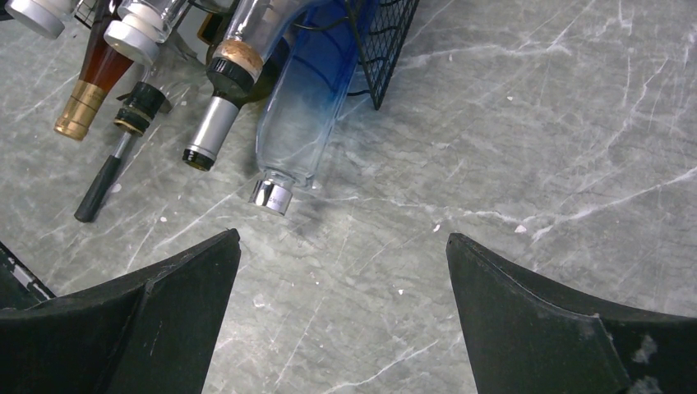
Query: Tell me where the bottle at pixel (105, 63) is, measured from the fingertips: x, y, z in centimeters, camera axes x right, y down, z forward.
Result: (-27.6, -16.8, 24.9)
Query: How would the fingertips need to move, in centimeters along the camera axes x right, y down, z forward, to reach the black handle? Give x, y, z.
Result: (-29.7, 0.2, 24.7)
